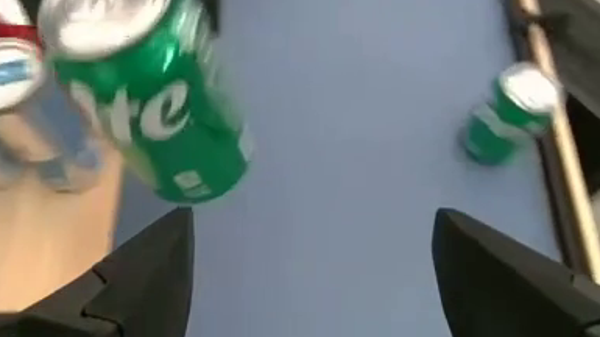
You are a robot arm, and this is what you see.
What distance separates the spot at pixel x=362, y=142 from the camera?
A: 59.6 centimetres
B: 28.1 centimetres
A

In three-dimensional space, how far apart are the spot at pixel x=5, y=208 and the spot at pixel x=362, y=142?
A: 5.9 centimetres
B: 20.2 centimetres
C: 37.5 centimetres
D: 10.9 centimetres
C

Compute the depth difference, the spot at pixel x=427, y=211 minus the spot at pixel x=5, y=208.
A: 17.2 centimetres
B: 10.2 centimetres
A

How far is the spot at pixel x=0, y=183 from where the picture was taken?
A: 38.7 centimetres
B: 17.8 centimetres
A

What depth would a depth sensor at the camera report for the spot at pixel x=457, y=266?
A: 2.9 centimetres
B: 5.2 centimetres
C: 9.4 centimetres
C

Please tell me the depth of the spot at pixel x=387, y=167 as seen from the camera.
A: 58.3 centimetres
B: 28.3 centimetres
A

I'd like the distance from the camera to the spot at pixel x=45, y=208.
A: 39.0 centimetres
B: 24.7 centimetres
A

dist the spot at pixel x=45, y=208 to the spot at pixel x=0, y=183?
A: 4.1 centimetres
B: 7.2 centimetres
A

